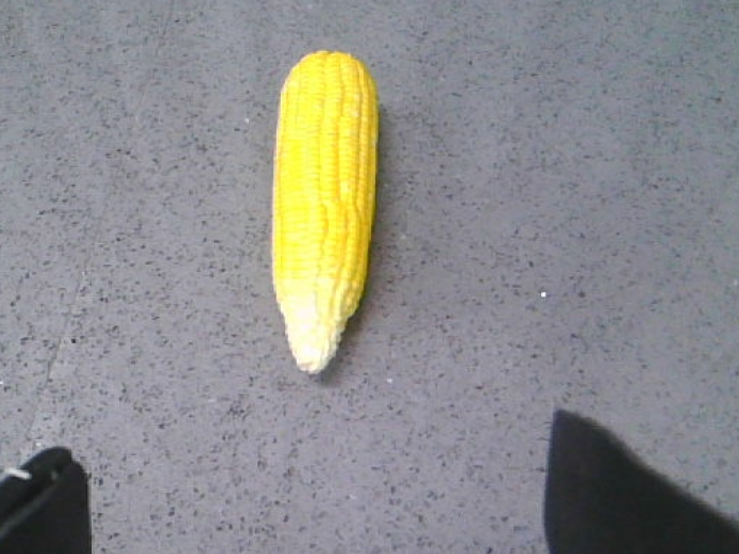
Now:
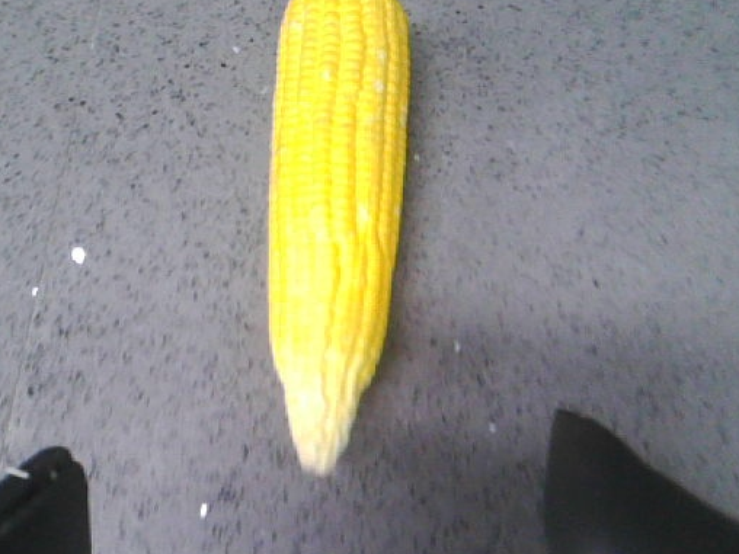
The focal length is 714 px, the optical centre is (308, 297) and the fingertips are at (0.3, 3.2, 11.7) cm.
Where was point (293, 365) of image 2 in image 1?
[291, 290]
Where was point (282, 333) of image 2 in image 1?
[283, 268]
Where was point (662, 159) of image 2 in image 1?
[575, 185]
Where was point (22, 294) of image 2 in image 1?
[72, 274]
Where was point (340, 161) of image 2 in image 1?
[327, 155]
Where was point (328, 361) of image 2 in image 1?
[319, 283]
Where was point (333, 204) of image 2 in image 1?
[322, 180]
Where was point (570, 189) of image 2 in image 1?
[506, 204]
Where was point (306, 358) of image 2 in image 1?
[302, 282]
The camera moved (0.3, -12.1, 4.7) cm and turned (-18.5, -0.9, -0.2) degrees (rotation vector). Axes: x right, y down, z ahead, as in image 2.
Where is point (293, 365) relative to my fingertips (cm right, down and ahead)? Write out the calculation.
Same point in image 1: (291, 290)
Lens distortion: small
Without the rotation = (291, 290) rotated by (18.5, 0.9, 0.2) degrees = (302, 50)
Disparity in y = 50 - 365 = -315 px
Pixels from centre = 50 - 297 = -247 px
Depth = (focal length · move down - pixels from centre · move ahead) / disparity = (714 · (-12.1) - (-247) · 4.7) / (-315) = (-8639.4 - (-1160.9)) / (-315) = -7478.5 / (-315) = 23.7 cm
Right of the camera = (x - centre x) · depth / focal length = (293 - 308) · 23.7 / 714 = -0.5 cm
Down from the camera = (y - centre y) · depth / focal length = (365 - 297) · 23.7 / 714 = 2.3 cm
From the fingertips = (right, down, depth) - fingertips = (-0.5, 2.3, 23.7) - (0.3, 3.2, 11.7) = (-0.8, -0.9, 12.0) cm
Between the fingers? no
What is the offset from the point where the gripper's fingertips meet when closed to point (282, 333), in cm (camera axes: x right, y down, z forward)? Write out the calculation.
Same point in image 1: (283, 268)
Lens distortion: small
Without the rotation = (283, 268) rotated by (18.5, 0.9, 0.2) degrees = (294, 25)
Disparity in y = 25 - 333 = -308 px
Pixels from centre = 25 - 297 = -272 px
Depth = (focal length · move down - pixels from centre · move ahead) / disparity = (714 · (-12.1) - (-272) · 4.7) / (-308) = (-8639.4 - (-1278.4)) / (-308) = -7361 / (-308) = 23.9 cm
Right of the camera = (x - centre x) · depth / focal length = (282 - 308) · 23.9 / 714 = -0.9 cm
Down from the camera = (y - centre y) · depth / focal length = (333 - 297) · 23.9 / 714 = 1.2 cm
From the fingertips = (right, down, depth) - fingertips = (-0.9, 1.2, 23.9) - (0.3, 3.2, 11.7) = (-1.2, -2.0, 12.2) cm
Between the fingers? no
